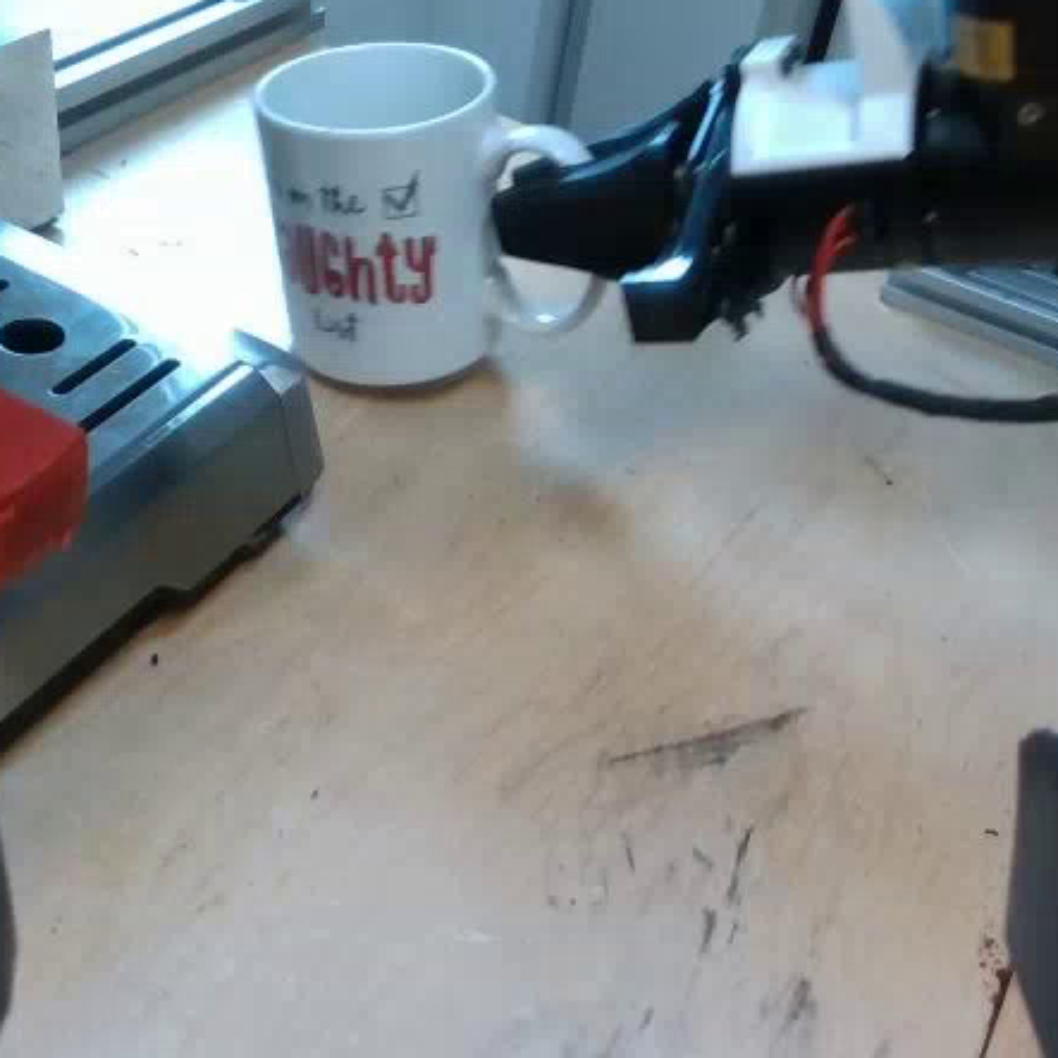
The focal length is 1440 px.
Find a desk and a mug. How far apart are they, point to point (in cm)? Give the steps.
Desk: at (655, 629), depth: about 44.9 cm
Mug: at (380, 211), depth: about 46.6 cm
Gap across the image: about 15.9 cm
Depth gap = 46.6 - 44.9 = 1.7 cm
Total distance = sqrt(gap across the image^2 + depth gap^2) = sqrt(15.9^2 + 1.7^2) = 16.0 cm
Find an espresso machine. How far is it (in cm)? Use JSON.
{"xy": [175, 450], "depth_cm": 39.7}
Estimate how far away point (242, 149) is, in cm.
64.9
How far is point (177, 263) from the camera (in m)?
0.570
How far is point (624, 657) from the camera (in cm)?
43.8
